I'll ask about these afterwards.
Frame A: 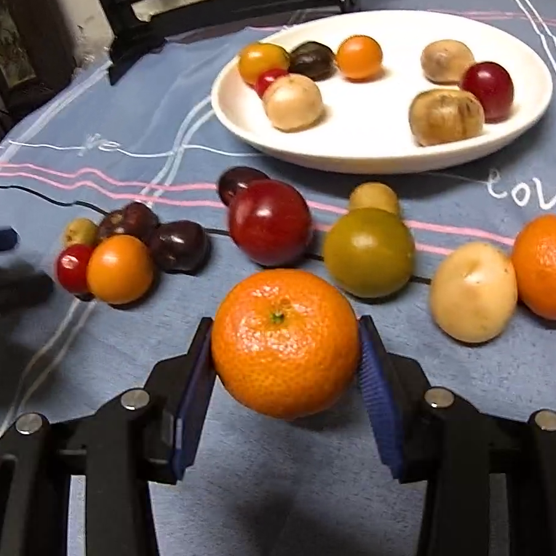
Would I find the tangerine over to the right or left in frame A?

left

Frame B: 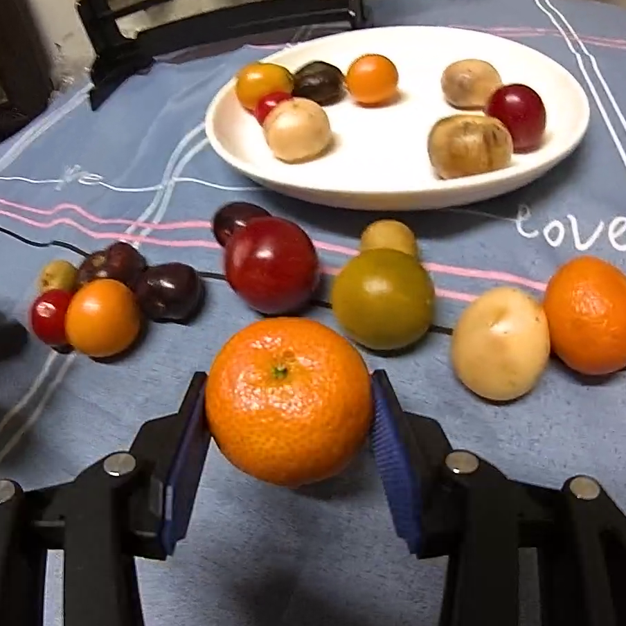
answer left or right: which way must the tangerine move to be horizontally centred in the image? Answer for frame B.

right

